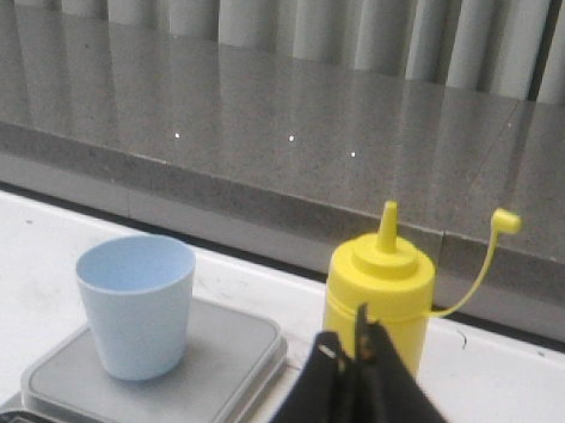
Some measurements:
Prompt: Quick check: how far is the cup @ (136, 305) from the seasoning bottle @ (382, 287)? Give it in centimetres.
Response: 15.6 cm

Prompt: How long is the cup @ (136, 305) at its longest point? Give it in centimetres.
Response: 9.9 cm

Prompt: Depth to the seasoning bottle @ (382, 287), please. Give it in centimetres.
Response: 32.1 cm

